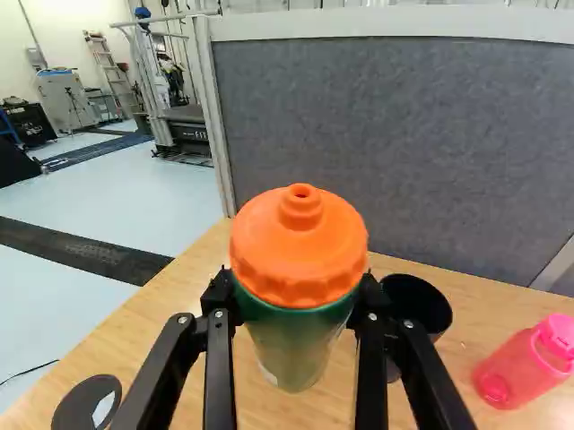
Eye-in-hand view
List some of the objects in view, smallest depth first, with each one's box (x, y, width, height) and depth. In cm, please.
- black cup: [379, 274, 74, 109], 31.2 cm
- gray partition panel: [213, 38, 361, 248], 43.1 cm
- treadmill: [155, 104, 56, 54], 269.0 cm
- black tripod: [65, 87, 20, 47], 419.0 cm
- ladder: [83, 30, 53, 88], 526.3 cm

